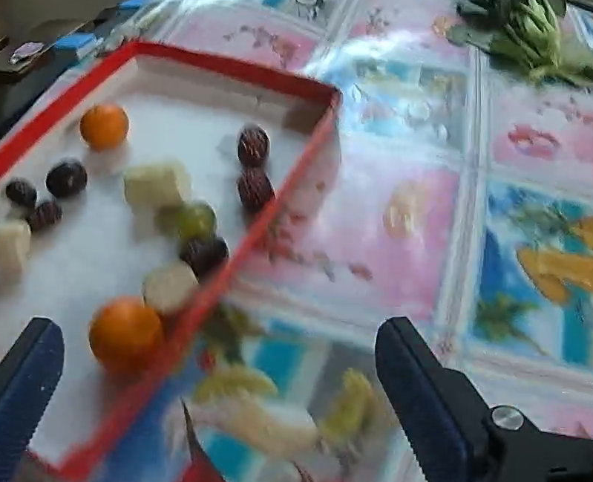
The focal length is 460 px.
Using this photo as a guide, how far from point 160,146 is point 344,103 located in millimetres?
151

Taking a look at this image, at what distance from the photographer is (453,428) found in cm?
7.8

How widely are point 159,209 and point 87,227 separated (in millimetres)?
48

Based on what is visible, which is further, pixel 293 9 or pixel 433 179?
pixel 293 9

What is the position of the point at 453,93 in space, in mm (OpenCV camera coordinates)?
(140, -123, 366)

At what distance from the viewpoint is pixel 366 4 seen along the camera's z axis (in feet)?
1.500

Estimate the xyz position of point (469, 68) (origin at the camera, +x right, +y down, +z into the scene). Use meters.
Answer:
(0.171, -0.158, 0.395)

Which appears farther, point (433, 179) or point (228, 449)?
point (433, 179)

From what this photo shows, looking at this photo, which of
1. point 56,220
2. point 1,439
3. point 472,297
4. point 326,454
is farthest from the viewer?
point 56,220

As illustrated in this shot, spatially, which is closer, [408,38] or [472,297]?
[472,297]

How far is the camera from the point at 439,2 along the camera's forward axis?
484 mm

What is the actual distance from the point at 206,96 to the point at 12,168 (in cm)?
16.6

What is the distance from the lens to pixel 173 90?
0.360 meters

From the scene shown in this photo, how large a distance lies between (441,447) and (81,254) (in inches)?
9.36

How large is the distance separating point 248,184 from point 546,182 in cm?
21.2

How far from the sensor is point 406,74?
15.22 inches

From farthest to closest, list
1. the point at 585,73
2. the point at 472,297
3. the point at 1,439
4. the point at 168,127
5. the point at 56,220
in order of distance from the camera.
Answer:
the point at 585,73, the point at 168,127, the point at 56,220, the point at 472,297, the point at 1,439

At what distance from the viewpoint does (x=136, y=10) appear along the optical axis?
1.453 feet

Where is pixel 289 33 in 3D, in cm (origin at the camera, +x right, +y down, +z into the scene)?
(-0.2, -20.2, 41.6)

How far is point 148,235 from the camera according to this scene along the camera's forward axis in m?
0.265

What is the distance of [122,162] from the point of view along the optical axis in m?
0.306

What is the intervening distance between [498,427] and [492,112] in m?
0.329

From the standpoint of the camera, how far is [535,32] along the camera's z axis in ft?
1.284
